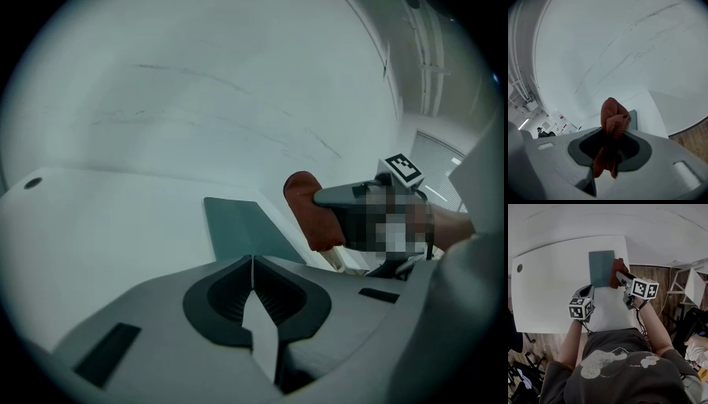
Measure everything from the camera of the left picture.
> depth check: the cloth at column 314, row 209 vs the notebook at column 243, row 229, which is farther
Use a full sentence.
When the cloth at column 314, row 209 and the notebook at column 243, row 229 are compared by camera distance, the farther is the notebook.
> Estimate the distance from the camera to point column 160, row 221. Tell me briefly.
Point column 160, row 221 is at a depth of 18.5cm.
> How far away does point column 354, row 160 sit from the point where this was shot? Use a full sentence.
In this image, the depth of point column 354, row 160 is roughly 72.2cm.
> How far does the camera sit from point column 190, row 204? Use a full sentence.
The distance from the camera to point column 190, row 204 is 26.1cm.
